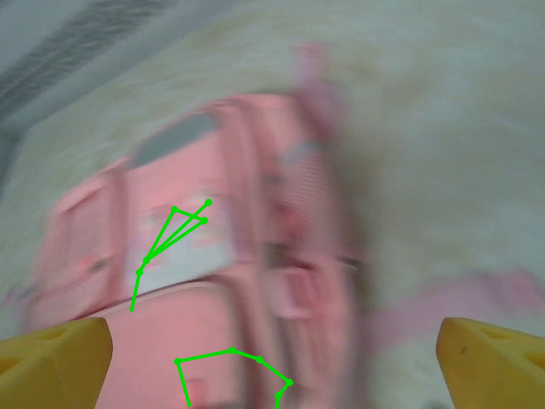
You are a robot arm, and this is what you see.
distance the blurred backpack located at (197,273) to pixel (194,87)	30.3 cm
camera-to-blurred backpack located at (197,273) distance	26.0 cm
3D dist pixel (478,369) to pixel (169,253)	24.6 cm
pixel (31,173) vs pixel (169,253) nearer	pixel (169,253)
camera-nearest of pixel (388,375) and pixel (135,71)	pixel (388,375)
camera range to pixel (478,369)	7.7 cm
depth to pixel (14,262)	55.1 cm
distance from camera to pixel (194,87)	46.5 cm
